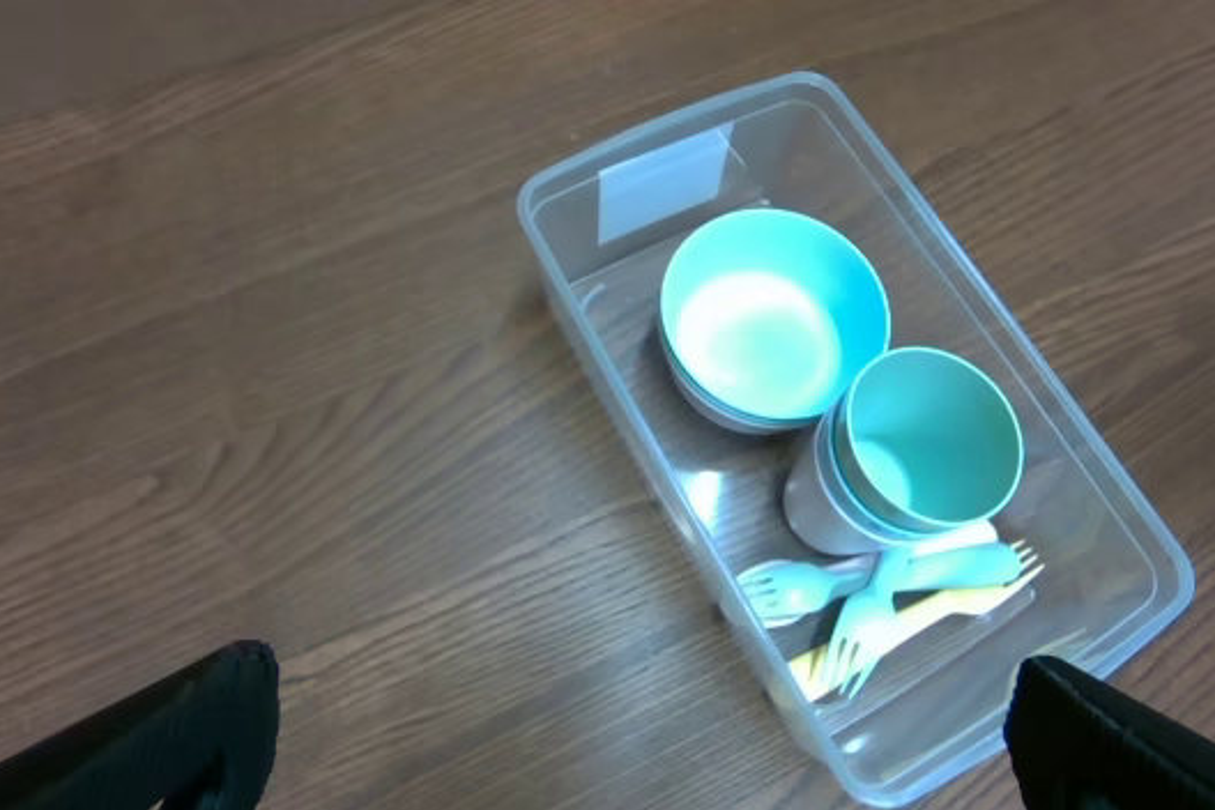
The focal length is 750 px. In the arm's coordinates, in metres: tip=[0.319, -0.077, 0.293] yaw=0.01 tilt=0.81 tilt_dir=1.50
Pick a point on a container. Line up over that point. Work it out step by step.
Container: at (774, 146)
Spot straight below the gripper: (589, 685)
Gap right in the image ≈ 0.095 m
Gap up in the image ≈ 0.291 m
Image right, in the arm's axes = (cos(yaw), sin(yaw)) = (cos(0.01), sin(0.01)) = (1.000, 0.010)
Image up, in the arm's axes = (-sin(yaw), cos(yaw)) = (-0.010, 1.000)
Move = gap right × image right + gap up × image up = 0.095 × (1.000, 0.010) + 0.291 × (-0.010, 1.000) = (0.092, 0.292) m
Goal = tip + move = (0.319, -0.077) + (0.092, 0.292) = (0.411, 0.215) m
Distance to move = √(0.092² + 0.292²) = 0.306 m
Lined up to begin with (within 0.02 m)? 0.306 ≥ 0.02, so no
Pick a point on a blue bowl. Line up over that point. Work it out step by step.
Blue bowl: at (774, 307)
Spot straight below the gripper: (589, 685)
Gap right in the image ≈ 0.100 m
Gap up in the image ≈ 0.209 m
Image right, in the arm's axes = (cos(yaw), sin(yaw)) = (cos(0.01), sin(0.01)) = (1.000, 0.010)
Image up, in the arm's axes = (-sin(yaw), cos(yaw)) = (-0.010, 1.000)
Move = gap right × image right + gap up × image up = 0.100 × (1.000, 0.010) + 0.209 × (-0.010, 1.000) = (0.098, 0.210) m
Goal = tip + move = (0.319, -0.077) + (0.098, 0.210) = (0.417, 0.133) m
Distance to move = √(0.098² + 0.210²) = 0.232 m
Lined up to begin with (within 0.02 m)? 0.232 ≥ 0.02, so no
